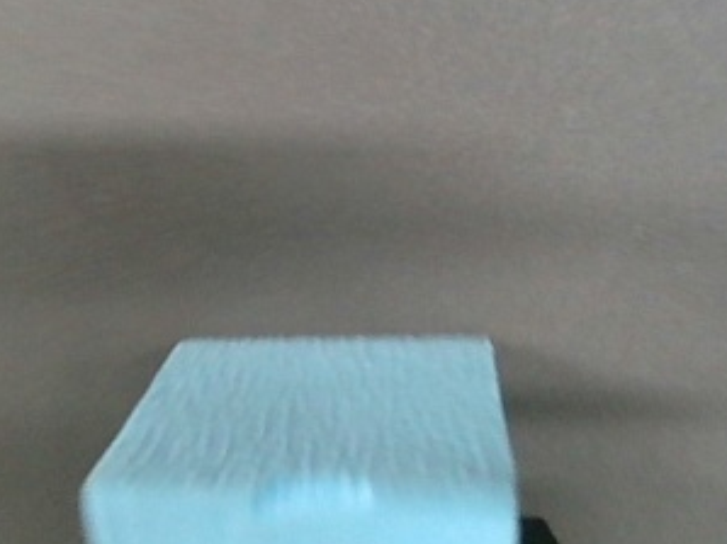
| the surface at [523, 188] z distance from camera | 16.8 cm |
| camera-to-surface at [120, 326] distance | 17.6 cm |
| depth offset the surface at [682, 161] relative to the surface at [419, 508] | 4.3 cm |
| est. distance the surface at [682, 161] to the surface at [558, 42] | 3.0 cm |
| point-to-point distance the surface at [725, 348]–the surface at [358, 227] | 6.9 cm |
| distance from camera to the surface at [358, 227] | 17.0 cm |
